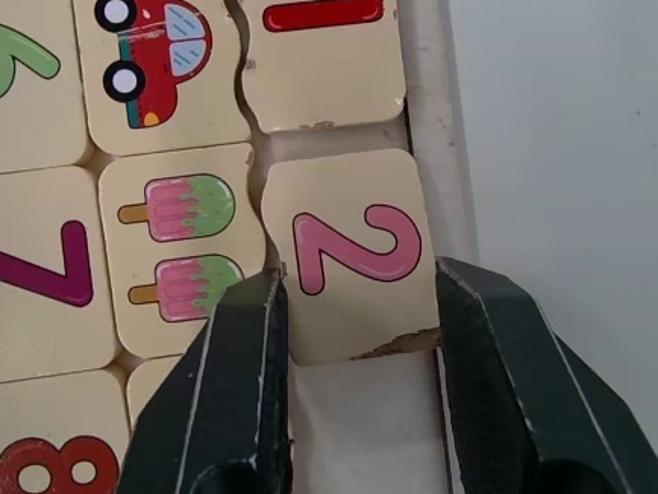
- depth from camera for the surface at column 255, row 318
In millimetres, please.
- 82 mm
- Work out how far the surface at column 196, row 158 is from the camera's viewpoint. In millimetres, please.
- 102 mm
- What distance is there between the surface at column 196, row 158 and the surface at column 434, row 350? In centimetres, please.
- 5.5 cm
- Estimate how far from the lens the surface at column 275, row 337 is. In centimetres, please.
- 8.1 cm
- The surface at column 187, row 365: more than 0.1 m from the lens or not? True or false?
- false
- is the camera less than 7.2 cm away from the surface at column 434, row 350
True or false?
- false
